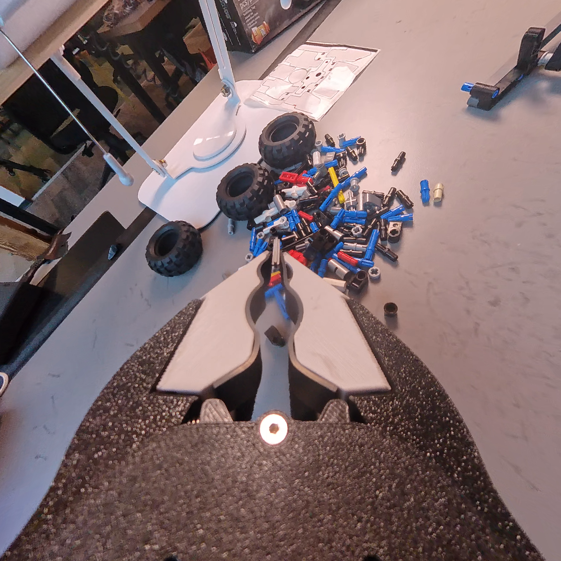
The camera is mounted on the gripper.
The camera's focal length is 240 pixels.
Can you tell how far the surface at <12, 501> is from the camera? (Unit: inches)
Maybe 8 in.
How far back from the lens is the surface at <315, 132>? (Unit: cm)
Approximately 22 cm.
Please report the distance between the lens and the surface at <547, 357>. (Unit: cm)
Depth: 11 cm.
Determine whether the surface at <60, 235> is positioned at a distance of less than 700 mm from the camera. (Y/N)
Y.
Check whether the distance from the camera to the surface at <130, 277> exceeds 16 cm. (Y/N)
Y.
